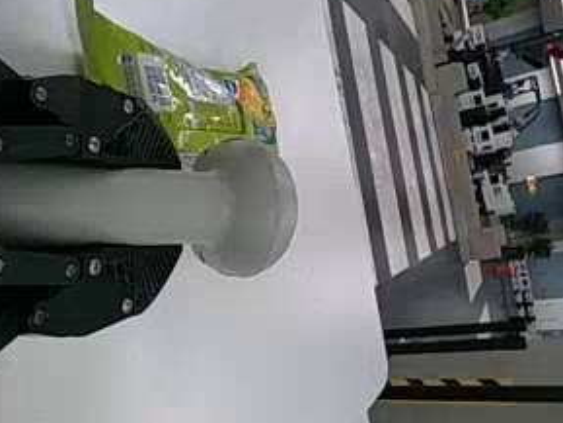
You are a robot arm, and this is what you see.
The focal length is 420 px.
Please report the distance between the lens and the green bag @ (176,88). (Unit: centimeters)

approx. 31.1 cm

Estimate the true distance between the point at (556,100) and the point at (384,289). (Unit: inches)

approx. 487.7 in

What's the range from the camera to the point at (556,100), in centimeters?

approx. 1204.7 cm

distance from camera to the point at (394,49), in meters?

approx. 4.694 m

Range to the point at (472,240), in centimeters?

approx. 629.3 cm

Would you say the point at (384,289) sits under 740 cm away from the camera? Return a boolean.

true

